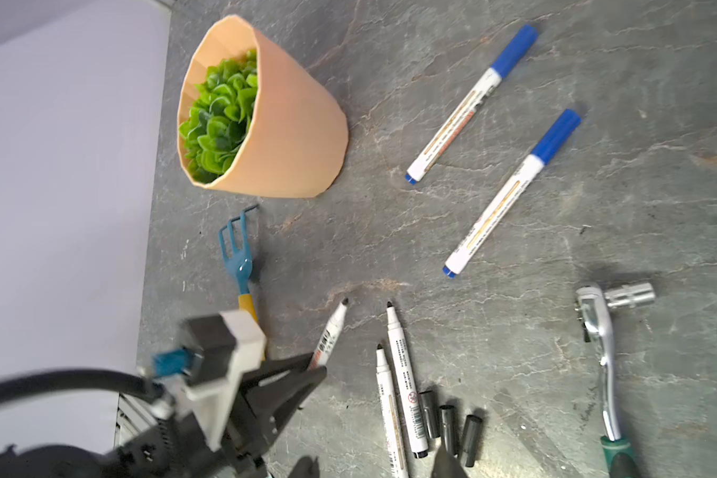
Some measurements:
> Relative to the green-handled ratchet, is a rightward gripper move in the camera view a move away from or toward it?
toward
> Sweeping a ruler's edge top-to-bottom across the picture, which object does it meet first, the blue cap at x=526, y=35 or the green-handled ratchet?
the blue cap
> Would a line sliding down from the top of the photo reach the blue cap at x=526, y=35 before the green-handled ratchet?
yes
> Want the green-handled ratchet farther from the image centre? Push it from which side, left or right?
left
